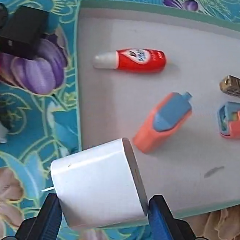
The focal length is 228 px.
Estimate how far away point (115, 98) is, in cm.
22.6
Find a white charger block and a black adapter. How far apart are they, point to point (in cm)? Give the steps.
White charger block: pixel (98, 182), depth ~ 11.2 cm
Black adapter: pixel (24, 32), depth ~ 19.9 cm
Difference in the image plane ~ 14.9 cm
Depth difference = 19.9 - 11.2 = 8.7 cm
Total distance = sqrt(difference in the image plane**2 + depth difference**2) = sqrt(14.9**2 + 8.7**2) = 17.3 cm
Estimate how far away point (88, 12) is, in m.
0.232
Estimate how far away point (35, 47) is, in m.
0.212
